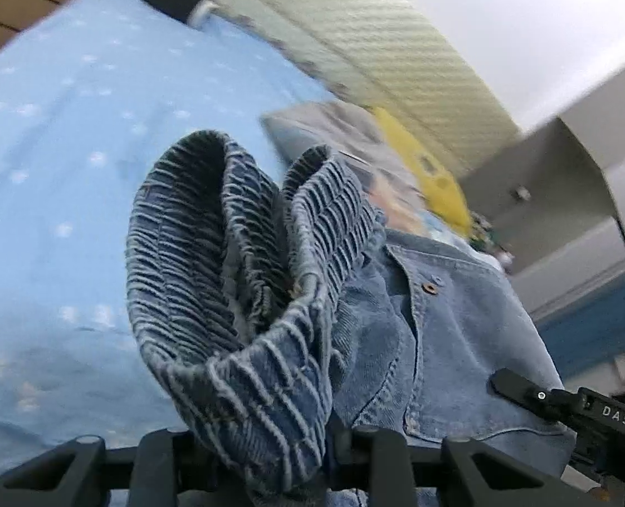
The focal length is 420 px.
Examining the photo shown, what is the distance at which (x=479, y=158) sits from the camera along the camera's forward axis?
1858 mm

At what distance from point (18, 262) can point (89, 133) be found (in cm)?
29.4

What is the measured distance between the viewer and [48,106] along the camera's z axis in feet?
1.91

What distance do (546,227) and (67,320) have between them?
82.08 inches

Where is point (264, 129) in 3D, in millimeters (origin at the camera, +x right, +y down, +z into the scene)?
(-118, -323, 1034)

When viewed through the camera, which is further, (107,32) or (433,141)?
(433,141)

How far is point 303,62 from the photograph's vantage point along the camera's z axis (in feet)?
4.99

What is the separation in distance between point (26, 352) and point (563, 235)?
210.7cm

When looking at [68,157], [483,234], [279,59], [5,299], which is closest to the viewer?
[5,299]

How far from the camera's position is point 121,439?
38.9 cm

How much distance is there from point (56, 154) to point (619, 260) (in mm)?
2361

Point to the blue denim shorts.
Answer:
[457, 344]

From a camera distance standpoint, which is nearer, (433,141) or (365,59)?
(365,59)

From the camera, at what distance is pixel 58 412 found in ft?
1.16

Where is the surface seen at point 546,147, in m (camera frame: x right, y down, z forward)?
(1.179, -0.567, 1.806)

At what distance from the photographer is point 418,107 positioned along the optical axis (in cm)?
167.4

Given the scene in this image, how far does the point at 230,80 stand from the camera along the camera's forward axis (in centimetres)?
108.0

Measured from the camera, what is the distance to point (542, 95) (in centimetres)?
170.1
